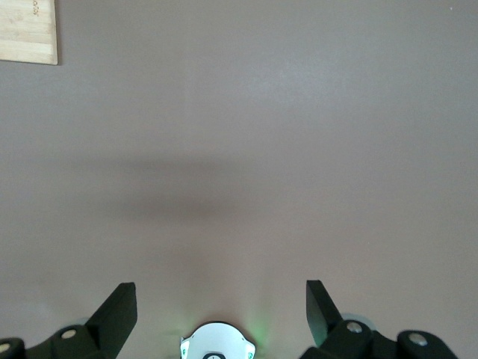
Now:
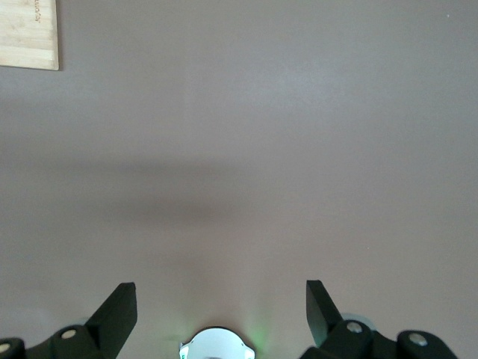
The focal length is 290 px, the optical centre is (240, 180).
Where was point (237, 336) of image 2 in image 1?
[238, 330]
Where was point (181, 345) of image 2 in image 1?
[182, 340]
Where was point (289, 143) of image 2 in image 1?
[290, 138]
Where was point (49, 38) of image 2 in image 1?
[48, 32]
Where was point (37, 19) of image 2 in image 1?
[35, 13]
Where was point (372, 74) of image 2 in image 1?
[373, 68]
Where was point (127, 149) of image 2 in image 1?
[127, 145]
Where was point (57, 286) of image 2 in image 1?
[58, 281]
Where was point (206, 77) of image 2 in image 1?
[206, 71]
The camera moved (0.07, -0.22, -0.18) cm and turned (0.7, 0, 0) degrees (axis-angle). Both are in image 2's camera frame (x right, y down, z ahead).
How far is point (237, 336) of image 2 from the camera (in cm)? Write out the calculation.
Match in image 1: (238, 330)
Lens distortion: small
With the camera's turn undone = (238, 330) rotated by (-0.7, 0, 0) degrees = (238, 335)
Parallax in x = 238 - 237 = 1 px, too small to triangulate
Depth by eye ≈ 71.5 cm
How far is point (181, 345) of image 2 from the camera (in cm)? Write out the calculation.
Match in image 1: (182, 340)
Lens distortion: small
With the camera's turn undone = (182, 340) rotated by (-0.7, 0, 0) degrees = (182, 345)
Parallax in x = 182 - 181 = 1 px, too small to triangulate
Depth by eye ≈ 72.3 cm
